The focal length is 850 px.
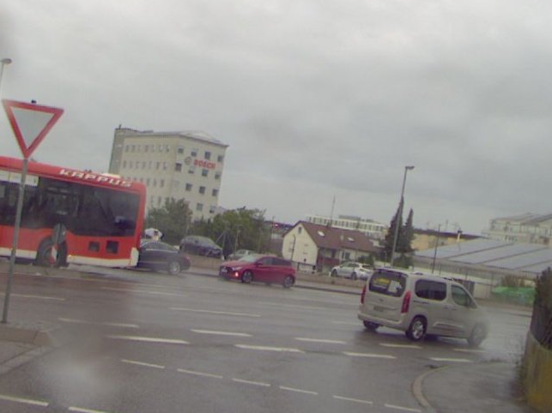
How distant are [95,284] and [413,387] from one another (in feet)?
42.1

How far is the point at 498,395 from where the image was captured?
14.1 metres

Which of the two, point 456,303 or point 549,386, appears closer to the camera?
point 549,386

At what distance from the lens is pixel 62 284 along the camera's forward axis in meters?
21.8

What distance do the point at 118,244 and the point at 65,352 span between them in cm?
1750

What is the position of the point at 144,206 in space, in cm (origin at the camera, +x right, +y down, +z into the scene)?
(-451, 3, 2862)

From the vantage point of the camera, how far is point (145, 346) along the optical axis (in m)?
12.8

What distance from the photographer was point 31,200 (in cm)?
2763

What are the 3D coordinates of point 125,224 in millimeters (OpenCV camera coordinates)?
(-5037, 561, 28043)

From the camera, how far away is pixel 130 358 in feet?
36.8

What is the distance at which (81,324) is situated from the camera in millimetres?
14076

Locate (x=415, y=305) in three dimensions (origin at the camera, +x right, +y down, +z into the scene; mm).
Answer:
(3711, 2580, 22862)

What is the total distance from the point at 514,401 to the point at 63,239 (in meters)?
15.1

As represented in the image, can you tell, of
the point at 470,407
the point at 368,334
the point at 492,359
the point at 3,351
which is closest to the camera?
the point at 3,351

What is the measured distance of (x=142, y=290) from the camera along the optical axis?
24.5m

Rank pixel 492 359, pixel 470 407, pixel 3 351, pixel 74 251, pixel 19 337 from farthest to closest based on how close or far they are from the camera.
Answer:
pixel 74 251
pixel 492 359
pixel 470 407
pixel 19 337
pixel 3 351

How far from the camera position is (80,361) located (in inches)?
397

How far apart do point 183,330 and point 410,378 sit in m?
4.30

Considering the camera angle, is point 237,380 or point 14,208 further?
point 14,208

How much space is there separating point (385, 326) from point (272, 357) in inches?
342

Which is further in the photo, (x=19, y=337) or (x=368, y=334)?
(x=368, y=334)

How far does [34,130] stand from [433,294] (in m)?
14.6

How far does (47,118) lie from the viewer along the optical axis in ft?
36.9
